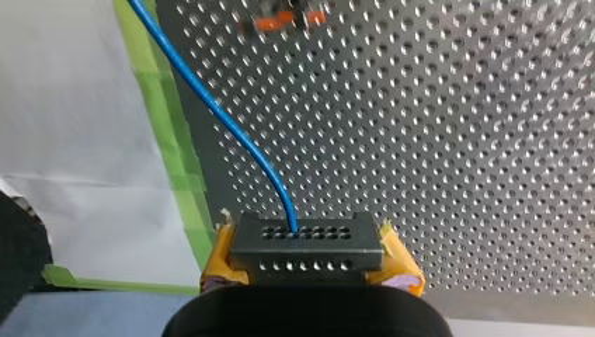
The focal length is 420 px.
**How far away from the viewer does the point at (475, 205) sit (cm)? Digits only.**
43.8

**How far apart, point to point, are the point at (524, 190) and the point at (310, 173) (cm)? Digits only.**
21.2

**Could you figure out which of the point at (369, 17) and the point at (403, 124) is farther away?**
point at (403, 124)

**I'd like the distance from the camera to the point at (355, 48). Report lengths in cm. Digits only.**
36.2

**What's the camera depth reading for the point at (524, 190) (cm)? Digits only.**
41.6

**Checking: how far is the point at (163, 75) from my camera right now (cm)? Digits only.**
41.2

